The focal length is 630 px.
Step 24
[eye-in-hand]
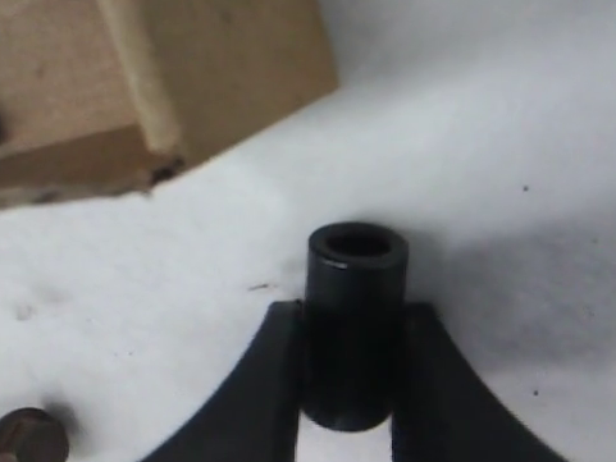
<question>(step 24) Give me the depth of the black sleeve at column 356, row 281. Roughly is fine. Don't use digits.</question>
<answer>ten centimetres</answer>
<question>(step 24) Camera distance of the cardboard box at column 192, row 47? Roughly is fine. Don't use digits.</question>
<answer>seven centimetres</answer>
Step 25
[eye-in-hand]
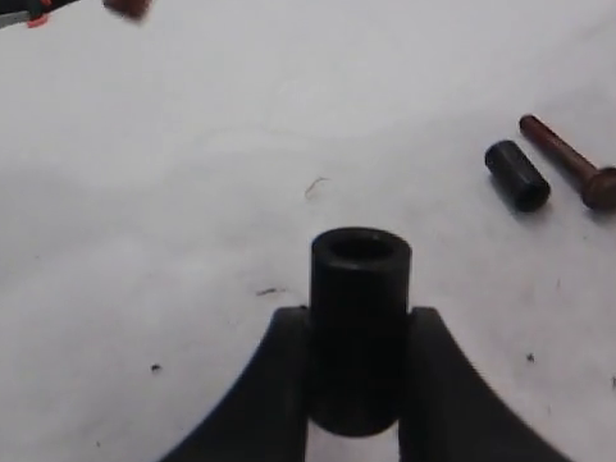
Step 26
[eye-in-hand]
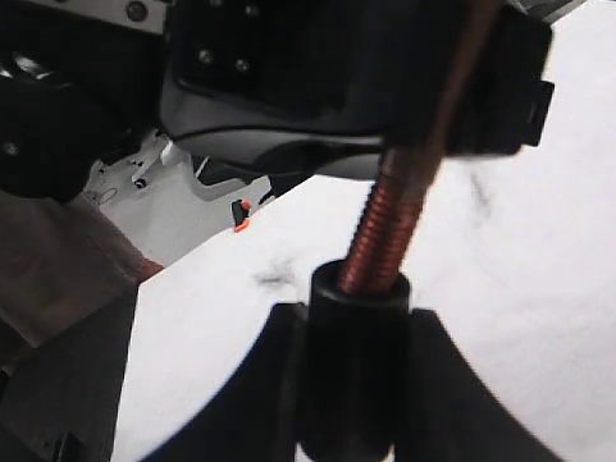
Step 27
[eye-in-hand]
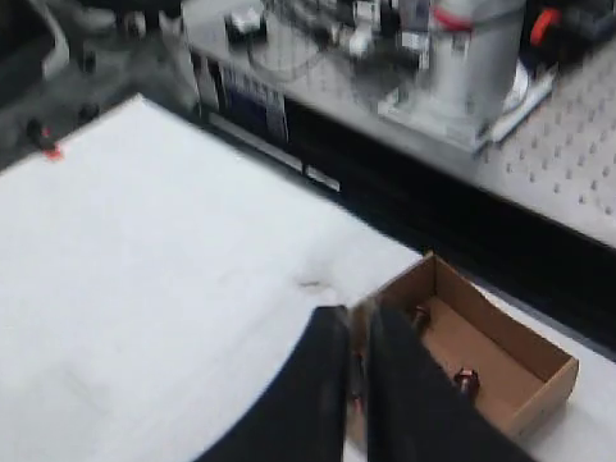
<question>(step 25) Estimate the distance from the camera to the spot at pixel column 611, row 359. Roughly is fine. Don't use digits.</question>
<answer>twenty-three centimetres</answer>
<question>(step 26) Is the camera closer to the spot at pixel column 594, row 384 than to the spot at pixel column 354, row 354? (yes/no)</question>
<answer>no</answer>
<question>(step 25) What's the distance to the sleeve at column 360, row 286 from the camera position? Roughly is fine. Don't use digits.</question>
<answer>eleven centimetres</answer>
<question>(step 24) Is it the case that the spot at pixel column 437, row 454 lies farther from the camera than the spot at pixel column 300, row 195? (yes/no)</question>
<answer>no</answer>
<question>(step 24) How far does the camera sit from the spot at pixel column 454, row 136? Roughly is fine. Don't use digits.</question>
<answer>eleven centimetres</answer>
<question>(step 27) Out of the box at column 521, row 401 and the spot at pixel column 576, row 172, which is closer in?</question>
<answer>the box at column 521, row 401</answer>
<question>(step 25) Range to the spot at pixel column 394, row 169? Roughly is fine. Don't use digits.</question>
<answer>thirty-four centimetres</answer>
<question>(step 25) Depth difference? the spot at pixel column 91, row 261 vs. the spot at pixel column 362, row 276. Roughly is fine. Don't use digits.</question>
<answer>twenty-three centimetres</answer>
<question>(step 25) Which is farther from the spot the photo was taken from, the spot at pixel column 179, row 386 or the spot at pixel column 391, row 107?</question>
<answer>the spot at pixel column 391, row 107</answer>
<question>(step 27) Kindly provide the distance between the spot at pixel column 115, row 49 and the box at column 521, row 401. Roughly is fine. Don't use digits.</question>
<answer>two hundred twenty-four centimetres</answer>
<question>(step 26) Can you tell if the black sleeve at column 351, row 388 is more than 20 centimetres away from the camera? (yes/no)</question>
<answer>no</answer>
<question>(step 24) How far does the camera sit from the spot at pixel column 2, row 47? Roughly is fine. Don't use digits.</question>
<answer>thirteen centimetres</answer>
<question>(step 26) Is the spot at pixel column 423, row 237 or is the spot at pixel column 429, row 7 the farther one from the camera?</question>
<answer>the spot at pixel column 423, row 237</answer>
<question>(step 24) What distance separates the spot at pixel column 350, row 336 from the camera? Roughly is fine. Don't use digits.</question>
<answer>eleven centimetres</answer>
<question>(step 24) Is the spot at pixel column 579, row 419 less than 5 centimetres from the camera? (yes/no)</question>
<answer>no</answer>
